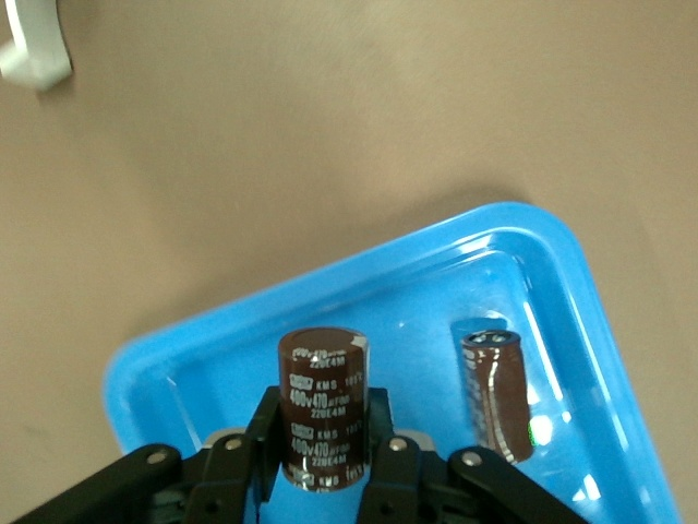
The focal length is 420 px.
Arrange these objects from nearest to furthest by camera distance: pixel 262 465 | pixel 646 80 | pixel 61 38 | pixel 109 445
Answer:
pixel 262 465, pixel 646 80, pixel 61 38, pixel 109 445

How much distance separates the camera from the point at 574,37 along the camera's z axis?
0.210 m

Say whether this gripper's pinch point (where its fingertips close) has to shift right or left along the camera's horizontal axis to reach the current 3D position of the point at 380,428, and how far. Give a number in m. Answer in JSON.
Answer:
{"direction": "right", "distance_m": 0.019}

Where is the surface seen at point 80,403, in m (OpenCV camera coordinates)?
(-0.178, 0.089, 0.274)

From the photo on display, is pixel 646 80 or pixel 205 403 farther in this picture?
pixel 205 403

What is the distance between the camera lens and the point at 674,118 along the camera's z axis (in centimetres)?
20.8

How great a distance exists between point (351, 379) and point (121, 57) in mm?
235

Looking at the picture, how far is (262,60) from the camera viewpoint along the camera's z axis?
23.3 centimetres

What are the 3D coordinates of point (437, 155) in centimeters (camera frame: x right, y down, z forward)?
(4.6, -5.9, 22.6)

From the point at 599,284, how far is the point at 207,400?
23.3 cm

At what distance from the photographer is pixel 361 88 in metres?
0.227

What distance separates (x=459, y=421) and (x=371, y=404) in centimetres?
11.7

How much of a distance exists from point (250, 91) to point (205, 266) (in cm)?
10.4

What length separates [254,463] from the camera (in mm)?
113

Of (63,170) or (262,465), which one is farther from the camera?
(63,170)

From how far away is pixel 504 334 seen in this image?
21.8 centimetres

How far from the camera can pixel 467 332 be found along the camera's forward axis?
23.3cm

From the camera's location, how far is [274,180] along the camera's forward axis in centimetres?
23.9

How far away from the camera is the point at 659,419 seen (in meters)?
0.226

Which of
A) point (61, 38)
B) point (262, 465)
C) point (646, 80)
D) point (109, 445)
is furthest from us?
point (109, 445)

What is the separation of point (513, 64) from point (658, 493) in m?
0.219

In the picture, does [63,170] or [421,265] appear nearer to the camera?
[421,265]

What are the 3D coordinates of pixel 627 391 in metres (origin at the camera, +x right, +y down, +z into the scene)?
(0.127, 0.057, 0.193)

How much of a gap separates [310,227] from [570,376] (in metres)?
0.160

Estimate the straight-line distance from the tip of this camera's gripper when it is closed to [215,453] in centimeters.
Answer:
5.8

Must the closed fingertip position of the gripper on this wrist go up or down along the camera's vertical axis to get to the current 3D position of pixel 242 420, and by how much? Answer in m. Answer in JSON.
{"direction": "down", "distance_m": 0.032}

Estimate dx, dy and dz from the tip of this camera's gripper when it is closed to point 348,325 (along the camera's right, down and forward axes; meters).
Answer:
(0.008, -0.029, 0.076)
